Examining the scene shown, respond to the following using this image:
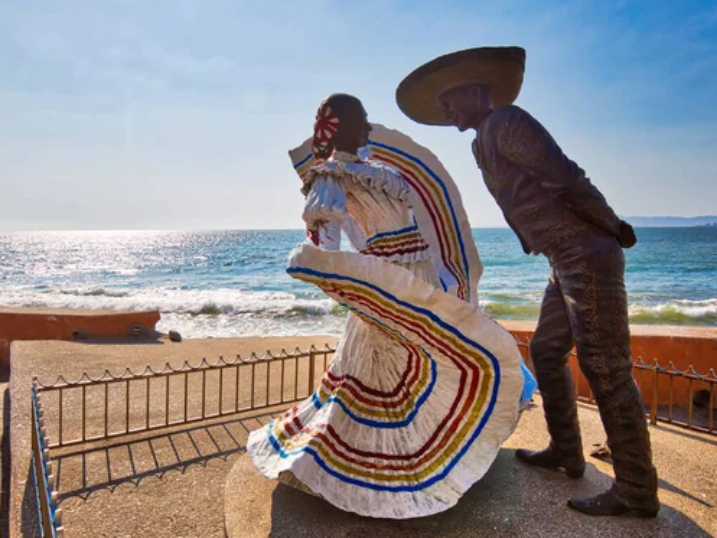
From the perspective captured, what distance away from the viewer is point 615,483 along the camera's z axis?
8.86 ft

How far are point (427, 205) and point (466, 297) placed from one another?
58 centimetres

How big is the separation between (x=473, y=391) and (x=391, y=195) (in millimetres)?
1034

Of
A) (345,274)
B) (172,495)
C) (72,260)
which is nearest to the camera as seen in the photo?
(345,274)

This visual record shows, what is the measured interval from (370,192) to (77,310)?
8.70 meters

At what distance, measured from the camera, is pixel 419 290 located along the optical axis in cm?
226

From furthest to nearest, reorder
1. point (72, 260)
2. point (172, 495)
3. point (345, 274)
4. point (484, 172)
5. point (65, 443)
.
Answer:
point (72, 260) > point (65, 443) > point (172, 495) > point (484, 172) > point (345, 274)

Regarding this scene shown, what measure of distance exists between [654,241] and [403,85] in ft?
279

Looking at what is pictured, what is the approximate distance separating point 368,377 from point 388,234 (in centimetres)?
74

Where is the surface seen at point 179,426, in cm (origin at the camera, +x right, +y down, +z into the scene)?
(-163, 144, 496)

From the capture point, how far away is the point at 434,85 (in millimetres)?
2877

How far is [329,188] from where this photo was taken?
255 cm

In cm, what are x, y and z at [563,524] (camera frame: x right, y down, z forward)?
(97, 121, 263)

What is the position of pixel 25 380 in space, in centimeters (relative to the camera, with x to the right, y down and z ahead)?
(-373, 124, 604)

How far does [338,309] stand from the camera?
2050 cm

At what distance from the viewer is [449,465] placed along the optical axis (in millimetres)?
2522

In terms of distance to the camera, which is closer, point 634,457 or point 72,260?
point 634,457

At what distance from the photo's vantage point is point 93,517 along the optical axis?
3.30 meters

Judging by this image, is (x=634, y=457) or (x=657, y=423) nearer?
(x=634, y=457)

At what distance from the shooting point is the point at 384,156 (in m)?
3.21

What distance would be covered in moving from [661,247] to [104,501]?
7212cm

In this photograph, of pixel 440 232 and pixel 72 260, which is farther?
pixel 72 260

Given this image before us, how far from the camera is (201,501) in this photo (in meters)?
3.53
